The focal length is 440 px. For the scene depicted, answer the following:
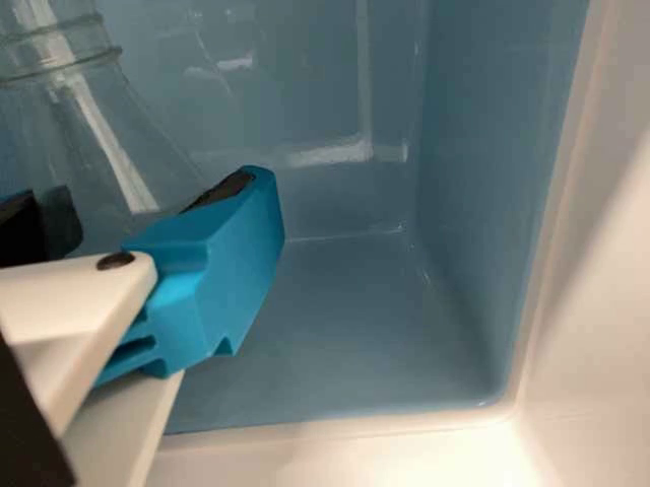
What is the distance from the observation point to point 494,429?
136mm

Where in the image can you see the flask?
[91,133]

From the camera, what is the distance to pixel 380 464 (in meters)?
0.13

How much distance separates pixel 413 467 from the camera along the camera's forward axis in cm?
12.8

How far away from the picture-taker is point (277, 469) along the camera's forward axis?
0.415 ft

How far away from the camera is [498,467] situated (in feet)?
0.42
